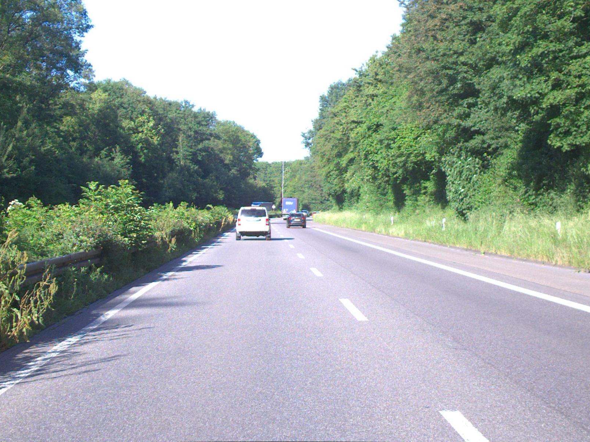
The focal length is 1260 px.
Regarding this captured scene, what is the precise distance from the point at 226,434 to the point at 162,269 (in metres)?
22.8

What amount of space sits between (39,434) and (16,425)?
1.21ft

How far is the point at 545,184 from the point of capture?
5219 cm

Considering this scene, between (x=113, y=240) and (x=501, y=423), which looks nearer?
(x=501, y=423)

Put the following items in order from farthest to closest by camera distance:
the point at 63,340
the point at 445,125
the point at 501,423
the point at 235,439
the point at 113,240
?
the point at 445,125 > the point at 113,240 > the point at 63,340 > the point at 501,423 > the point at 235,439

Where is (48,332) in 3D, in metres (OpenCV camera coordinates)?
(-3.05, 1.36, 15.54)

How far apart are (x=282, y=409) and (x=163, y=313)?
9.63 metres

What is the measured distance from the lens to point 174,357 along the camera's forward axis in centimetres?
1345

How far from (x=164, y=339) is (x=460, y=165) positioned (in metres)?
53.5

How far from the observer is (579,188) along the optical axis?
161ft

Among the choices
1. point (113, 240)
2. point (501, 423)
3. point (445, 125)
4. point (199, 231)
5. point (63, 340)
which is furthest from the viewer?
point (445, 125)

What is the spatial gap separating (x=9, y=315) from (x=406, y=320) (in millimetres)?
6823

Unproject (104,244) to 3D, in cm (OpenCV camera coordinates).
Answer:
(-360, 44, 2383)

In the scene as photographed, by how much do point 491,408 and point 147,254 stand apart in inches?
814

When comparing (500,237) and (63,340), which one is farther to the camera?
(500,237)

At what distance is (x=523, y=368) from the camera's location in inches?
504

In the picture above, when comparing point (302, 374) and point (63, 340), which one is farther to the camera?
point (63, 340)

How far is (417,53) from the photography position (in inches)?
3008

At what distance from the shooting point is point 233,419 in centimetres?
952

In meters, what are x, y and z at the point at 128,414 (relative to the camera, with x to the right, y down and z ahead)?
(-1.27, 1.48, 9.67)

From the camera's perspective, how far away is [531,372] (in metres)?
12.4

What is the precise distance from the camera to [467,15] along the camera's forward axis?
63509 mm

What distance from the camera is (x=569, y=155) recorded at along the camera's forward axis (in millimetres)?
51027
